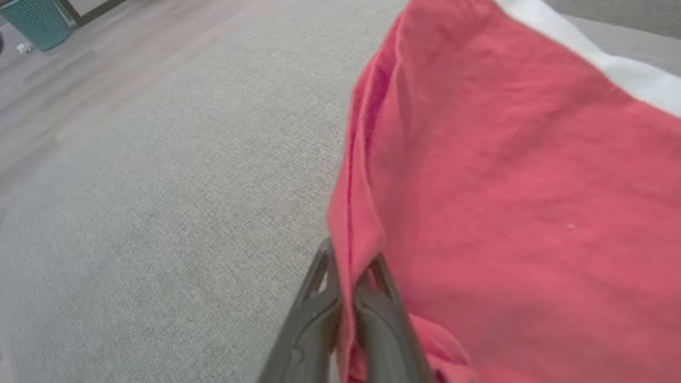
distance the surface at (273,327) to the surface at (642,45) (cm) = 31
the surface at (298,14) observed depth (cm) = 45
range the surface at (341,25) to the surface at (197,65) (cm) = 17
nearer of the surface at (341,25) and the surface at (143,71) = surface at (341,25)
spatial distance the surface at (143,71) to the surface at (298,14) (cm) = 127
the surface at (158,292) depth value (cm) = 22
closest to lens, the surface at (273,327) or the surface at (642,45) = surface at (273,327)
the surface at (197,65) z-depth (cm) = 42
